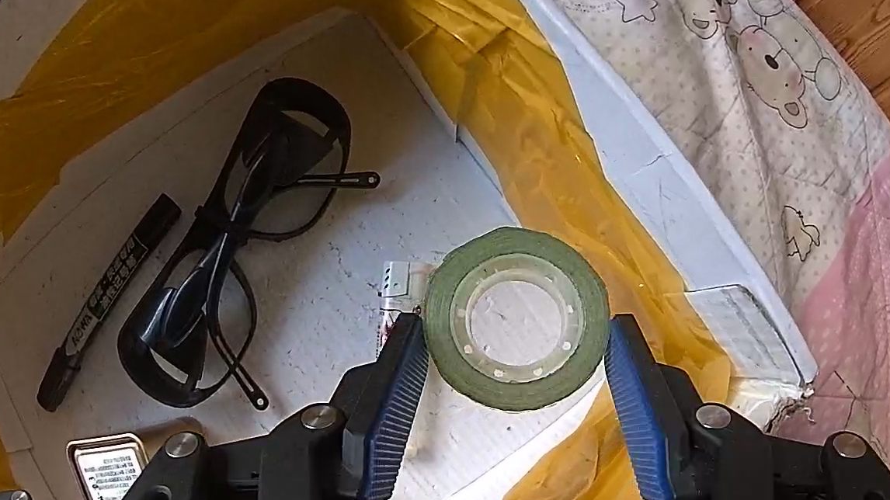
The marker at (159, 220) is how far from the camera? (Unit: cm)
Roughly 16.6 centimetres.
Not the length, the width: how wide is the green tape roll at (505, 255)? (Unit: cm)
I'd estimate 4.7 centimetres.
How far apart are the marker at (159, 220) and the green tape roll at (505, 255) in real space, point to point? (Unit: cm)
It's about 15.7 centimetres.
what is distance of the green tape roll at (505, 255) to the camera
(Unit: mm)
Roughly 124 millimetres from the viewpoint.
